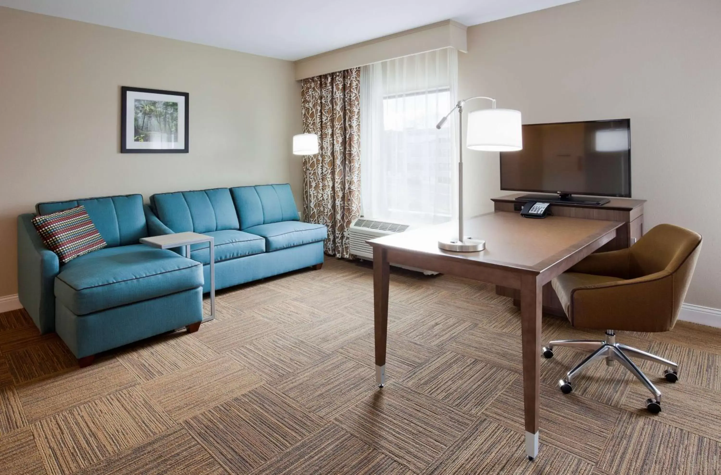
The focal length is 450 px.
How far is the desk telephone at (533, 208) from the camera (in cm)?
325.6
